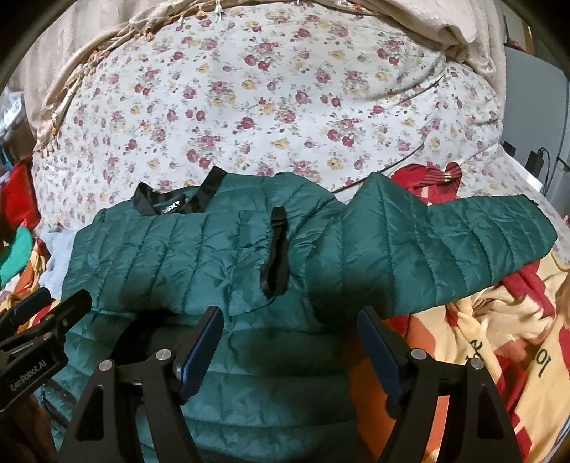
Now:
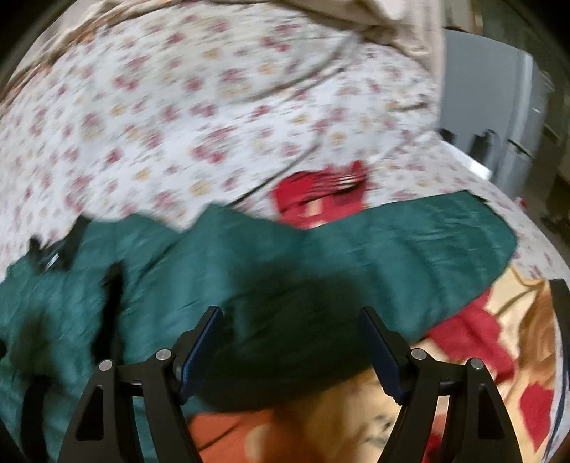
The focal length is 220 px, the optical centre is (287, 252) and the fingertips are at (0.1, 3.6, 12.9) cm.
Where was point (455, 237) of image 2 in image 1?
[518, 222]
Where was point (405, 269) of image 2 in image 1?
[491, 235]
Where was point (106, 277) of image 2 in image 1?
[272, 217]
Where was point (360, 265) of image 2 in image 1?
[465, 230]
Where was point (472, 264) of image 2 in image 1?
[528, 241]
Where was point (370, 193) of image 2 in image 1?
[458, 189]
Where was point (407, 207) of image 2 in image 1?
[486, 200]
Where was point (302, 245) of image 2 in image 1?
[427, 214]
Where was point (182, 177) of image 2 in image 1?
[318, 152]
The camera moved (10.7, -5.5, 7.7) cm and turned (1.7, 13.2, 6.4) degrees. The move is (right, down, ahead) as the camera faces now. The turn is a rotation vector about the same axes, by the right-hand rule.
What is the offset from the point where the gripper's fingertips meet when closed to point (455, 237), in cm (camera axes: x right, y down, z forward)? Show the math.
Same point in image 1: (518, 222)
Lens distortion: too large to triangulate
Depth by eye ≈ 18.7 cm
Right of the camera ≈ 18.2 cm
Down from the camera ≈ -1.6 cm
Offset = (right, down, depth) - fingertips = (18.2, -1.6, 18.7) - (0.1, 3.6, 12.9) = (18.1, -5.2, 5.8) cm
Is that point where the fingertips would close? no
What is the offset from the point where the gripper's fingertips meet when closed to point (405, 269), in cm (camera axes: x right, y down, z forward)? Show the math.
Same point in image 1: (491, 235)
Lens distortion: too large to triangulate
Depth by eye ≈ 17.1 cm
Right of the camera ≈ 10.3 cm
Down from the camera ≈ 1.5 cm
Offset = (right, down, depth) - fingertips = (10.3, 1.5, 17.1) - (0.1, 3.6, 12.9) = (10.2, -2.1, 4.2) cm
Is that point where the fingertips would close? no
